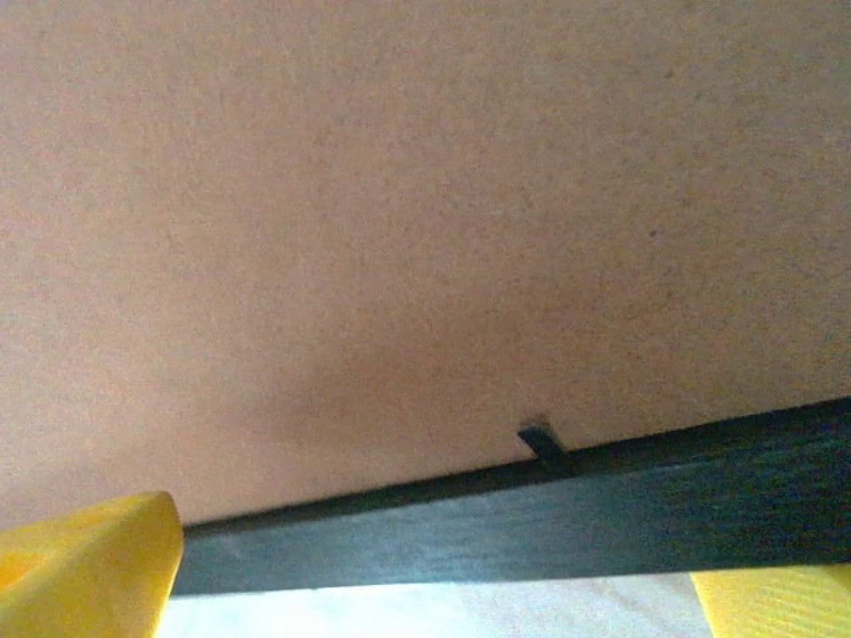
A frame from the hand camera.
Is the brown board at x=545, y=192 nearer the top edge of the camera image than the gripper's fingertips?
yes

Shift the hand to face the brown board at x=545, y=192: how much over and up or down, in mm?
18 right and 54 up

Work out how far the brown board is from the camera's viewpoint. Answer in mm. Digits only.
82

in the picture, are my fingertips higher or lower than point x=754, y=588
higher

